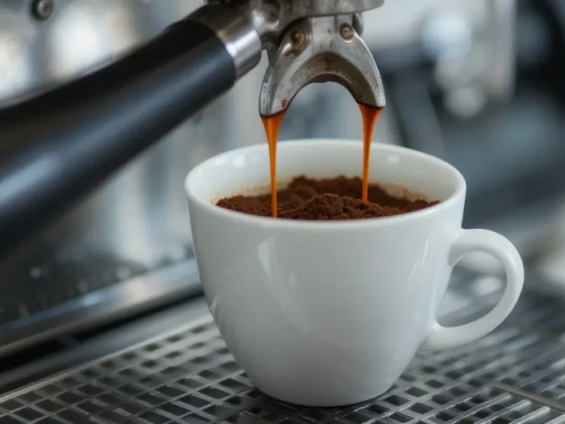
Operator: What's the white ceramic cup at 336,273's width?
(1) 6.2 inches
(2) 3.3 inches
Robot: 2
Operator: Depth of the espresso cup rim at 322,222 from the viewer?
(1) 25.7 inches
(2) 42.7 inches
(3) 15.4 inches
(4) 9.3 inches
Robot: 3
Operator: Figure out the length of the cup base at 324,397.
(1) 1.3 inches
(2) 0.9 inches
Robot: 1
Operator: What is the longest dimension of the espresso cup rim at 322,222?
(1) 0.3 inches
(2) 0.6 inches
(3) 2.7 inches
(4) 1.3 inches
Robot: 3
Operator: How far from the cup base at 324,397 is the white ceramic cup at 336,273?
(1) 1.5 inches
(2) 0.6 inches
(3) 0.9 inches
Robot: 1
